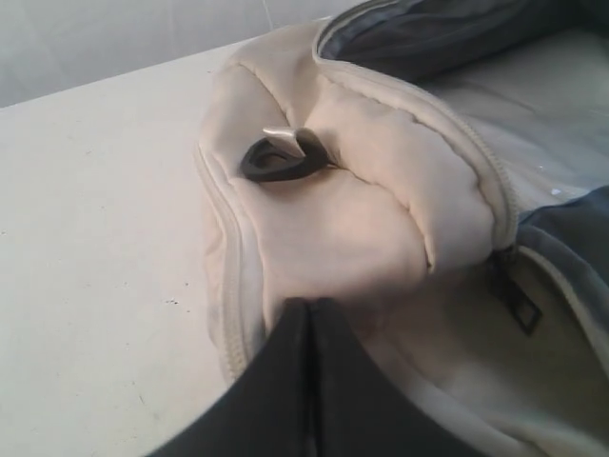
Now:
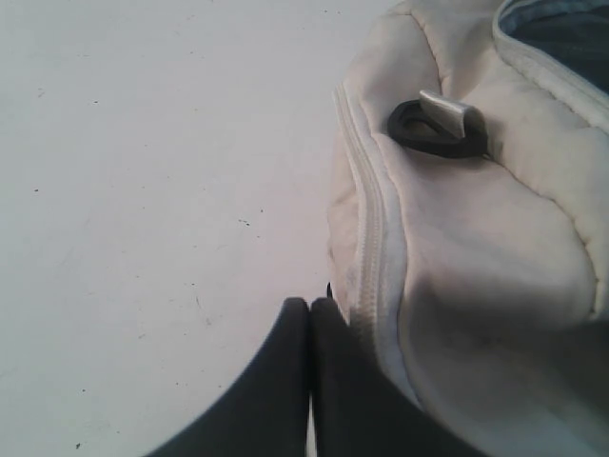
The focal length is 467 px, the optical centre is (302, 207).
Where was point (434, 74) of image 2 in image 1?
[276, 109]
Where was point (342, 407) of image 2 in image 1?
on the gripper
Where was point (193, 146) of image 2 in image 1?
[108, 245]
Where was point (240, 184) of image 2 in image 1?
[160, 266]
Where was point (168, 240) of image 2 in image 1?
[99, 346]
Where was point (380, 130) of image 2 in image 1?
[235, 175]
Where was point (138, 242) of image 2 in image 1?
[68, 359]
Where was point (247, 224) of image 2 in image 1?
[175, 302]
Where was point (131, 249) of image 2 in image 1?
[63, 369]
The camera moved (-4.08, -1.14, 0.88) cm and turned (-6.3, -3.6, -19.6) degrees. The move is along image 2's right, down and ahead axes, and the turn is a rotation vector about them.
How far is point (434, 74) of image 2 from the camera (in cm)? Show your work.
In image 1: (276, 109)
Lens distortion: small
Without the rotation = (276, 109) rotated by (6.3, 3.6, 19.6) degrees = (349, 57)
Shift in x = 349 - 434 = -85 px
Pixels from centre = 349 - 302 = 47 px
Depth = (focal length × move right - pixels from centre × move ahead) / shift = (467 × (-4.08) - 47 × 0.88) / (-85) = (-1905.36 - 41.36) / (-85) = -1946.72 / (-85) = 22.9 cm
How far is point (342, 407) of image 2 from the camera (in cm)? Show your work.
In image 1: it moves with the camera, so can't triangulate
Estimated depth ≈ 7.1 cm
